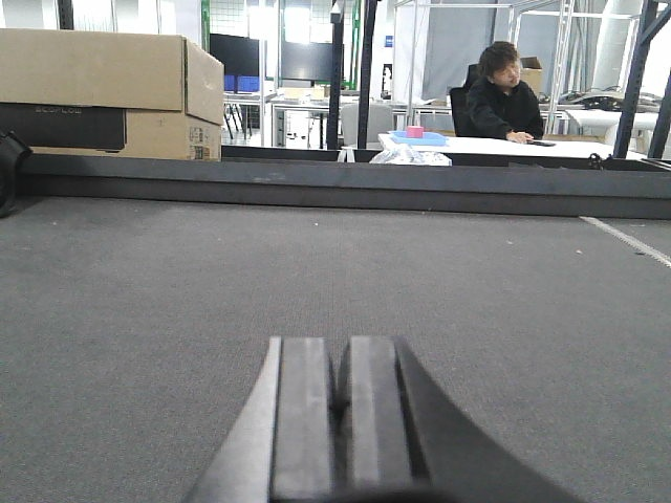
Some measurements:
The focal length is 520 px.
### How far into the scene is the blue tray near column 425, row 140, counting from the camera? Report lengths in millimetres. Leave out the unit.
2174

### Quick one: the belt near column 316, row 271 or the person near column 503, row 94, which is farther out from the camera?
person

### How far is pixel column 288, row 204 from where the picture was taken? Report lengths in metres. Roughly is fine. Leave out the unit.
0.93

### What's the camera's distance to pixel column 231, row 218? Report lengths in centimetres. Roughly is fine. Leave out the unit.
85

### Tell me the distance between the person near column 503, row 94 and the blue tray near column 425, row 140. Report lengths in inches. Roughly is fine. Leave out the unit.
29

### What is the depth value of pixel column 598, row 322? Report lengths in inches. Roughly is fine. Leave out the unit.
21

